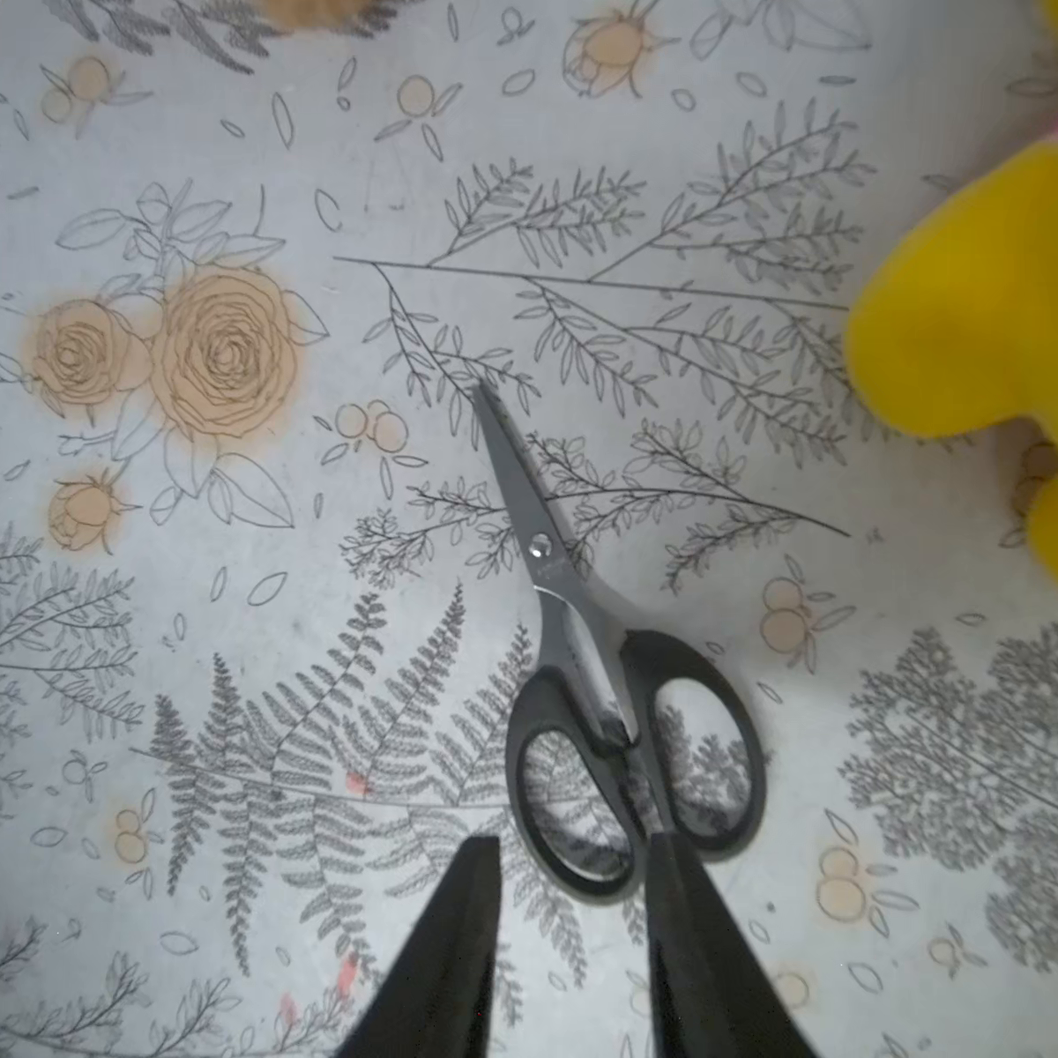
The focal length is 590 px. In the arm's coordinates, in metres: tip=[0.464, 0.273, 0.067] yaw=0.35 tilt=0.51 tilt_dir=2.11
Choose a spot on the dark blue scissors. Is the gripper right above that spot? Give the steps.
Dark blue scissors: pixel (565, 707)
Spot straight below the gripper: (593, 771)
Offset right in the image ≈ -0.007 m
Offset up in the image ≈ 0.013 m
Image right, in the arm's axes = (cos(yaw), sin(yaw)) = (cos(0.35), sin(0.35)) = (0.939, 0.343)
Image up, in the arm's axes = (-sin(yaw), cos(yaw)) = (-0.343, 0.939)
Move = offset right * image right + offset up * image up = -0.007 * (0.939, 0.343) + 0.013 * (-0.343, 0.939) = (-0.011, 0.010) m
Target = tip + move = (0.464, 0.273) + (-0.011, 0.010) = (0.453, 0.283) m
Distance to move = sqrt((-0.011)^2 + 0.010^2) = 0.015 m
Lined up (within 0.02 m)? 0.015 < 0.02, so yes
